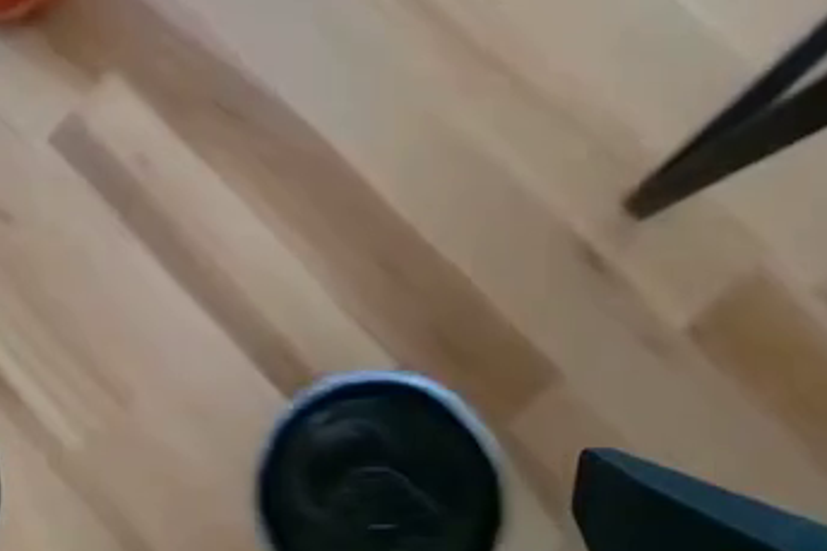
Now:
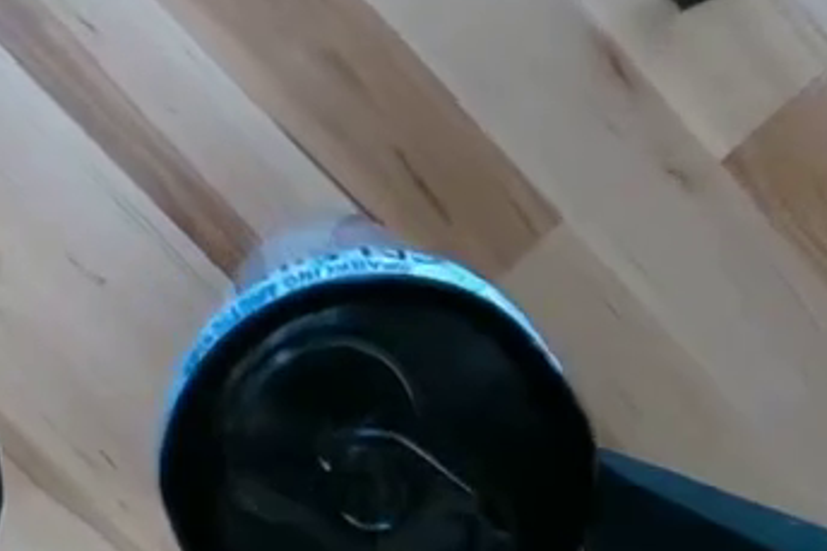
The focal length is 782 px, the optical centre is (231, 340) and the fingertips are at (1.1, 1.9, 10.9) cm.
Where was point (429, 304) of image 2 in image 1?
[415, 402]
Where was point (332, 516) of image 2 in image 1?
[353, 520]
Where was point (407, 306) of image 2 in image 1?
[402, 402]
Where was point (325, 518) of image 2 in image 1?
[349, 522]
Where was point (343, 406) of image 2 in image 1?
[359, 458]
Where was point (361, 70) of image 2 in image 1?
[406, 272]
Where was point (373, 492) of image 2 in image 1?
[377, 505]
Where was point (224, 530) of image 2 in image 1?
[291, 534]
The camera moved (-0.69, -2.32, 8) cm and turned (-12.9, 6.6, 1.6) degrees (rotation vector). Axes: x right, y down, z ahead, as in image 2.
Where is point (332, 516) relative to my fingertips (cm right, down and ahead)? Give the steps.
Same point in image 1: (353, 520)
Lens distortion: small
Corrected for the turn = (353, 520) rotated by (12.9, -6.6, -1.6) degrees = (262, 338)
Shift in y = 338 - 516 = -178 px
Pixels from centre = 338 - 340 = -2 px
Depth = (focal length * move down - pixels from centre * move ahead) / shift = (782 * (-2.32) - (-2) * 8) / (-178) = (-1814.24 - (-16)) / (-178) = -1798.24 / (-178) = 10.1 cm
Right of the camera = (x - centre x) * depth / focal length = (332 - 231) * 10.1 / 782 = 1.3 cm
Down from the camera = (y - centre y) * depth / focal length = (516 - 340) * 10.1 / 782 = 2.3 cm
From the fingertips = (right, down, depth) - fingertips = (1.3, 2.3, 10.1) - (1.1, 1.9, 10.9) = (0.2, 0.4, -0.8) cm
Between the fingers? yes
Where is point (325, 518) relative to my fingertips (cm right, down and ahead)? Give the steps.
Same point in image 1: (349, 522)
Lens distortion: small
Corrected for the turn = (349, 522) rotated by (12.9, -6.6, -1.6) degrees = (258, 340)
Shift in y = 340 - 518 = -178 px
Pixels from centre = 340 - 340 = 0 px
Depth = (focal length * move down - pixels from centre * move ahead) / shift = (782 * (-2.32) - 0 * 8) / (-178) = (-1814.24 - 0) / (-178) = -1814.24 / (-178) = 10.2 cm
Right of the camera = (x - centre x) * depth / focal length = (325 - 231) * 10.2 / 782 = 1.2 cm
Down from the camera = (y - centre y) * depth / focal length = (518 - 340) * 10.2 / 782 = 2.3 cm
From the fingertips = (right, down, depth) - fingertips = (1.2, 2.3, 10.2) - (1.1, 1.9, 10.9) = (0.1, 0.4, -0.7) cm
Between the fingers? yes
